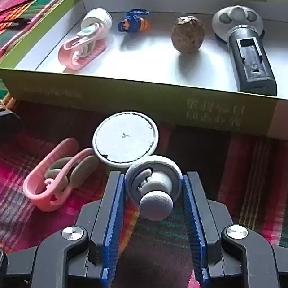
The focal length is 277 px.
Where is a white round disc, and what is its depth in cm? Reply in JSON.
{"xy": [125, 137], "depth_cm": 14.0}
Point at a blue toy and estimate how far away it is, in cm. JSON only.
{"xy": [133, 21], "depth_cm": 24.7}
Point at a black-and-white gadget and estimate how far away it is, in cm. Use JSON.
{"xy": [247, 52], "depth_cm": 18.5}
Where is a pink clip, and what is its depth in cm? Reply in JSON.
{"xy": [58, 180], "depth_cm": 14.5}
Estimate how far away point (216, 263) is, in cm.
6.9
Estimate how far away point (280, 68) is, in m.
0.20
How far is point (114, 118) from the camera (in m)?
0.15
